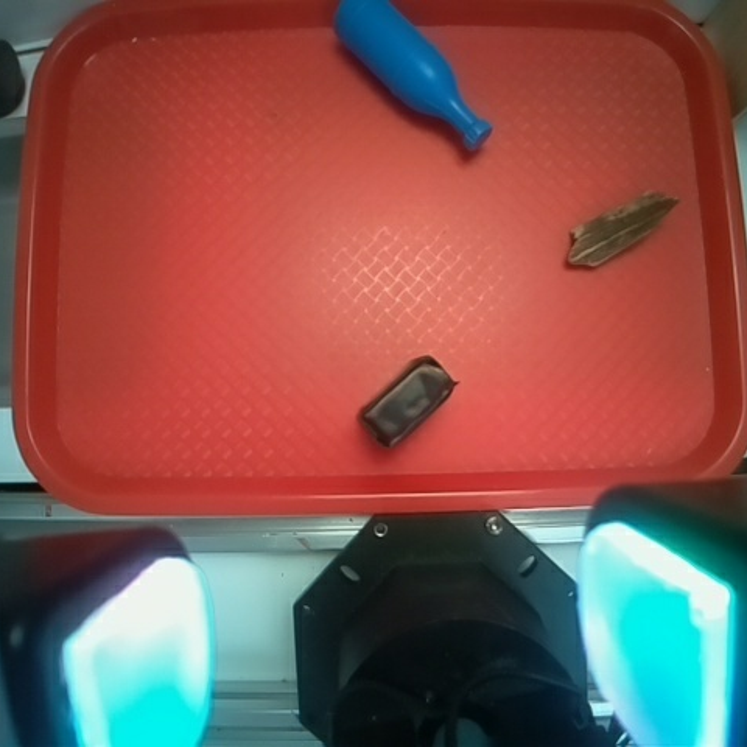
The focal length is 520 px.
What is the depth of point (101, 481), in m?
0.272
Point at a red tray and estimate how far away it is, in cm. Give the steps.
Pixel: (382, 487)
Opposite edges: (385, 94), (385, 512)
Span in pixels = 512 - 94 = 418 px
Physical span ≈ 23.6 cm
Depth = focal length · physical span / span in pixels = 520 · 23.6 / 418 = 29.4 cm
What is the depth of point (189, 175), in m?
0.287
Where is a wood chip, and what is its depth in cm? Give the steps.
Pixel: (621, 232)
Opposite edges: (567, 257), (677, 202)
Span in pixels = √((677 - 567)² + (257 - 202)²) = 123 px
Physical span ≈ 7.0 cm
Depth = focal length · physical span / span in pixels = 520 · 7.0 / 123 = 29.6 cm
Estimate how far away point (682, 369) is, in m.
0.287
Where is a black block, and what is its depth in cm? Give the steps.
Pixel: (406, 399)
Opposite edges: (372, 435), (442, 369)
Span in pixels = √((442 - 372)² + (435 - 369)²) = 96 px
Physical span ≈ 4.5 cm
Depth = focal length · physical span / span in pixels = 520 · 4.5 / 96 = 24.4 cm
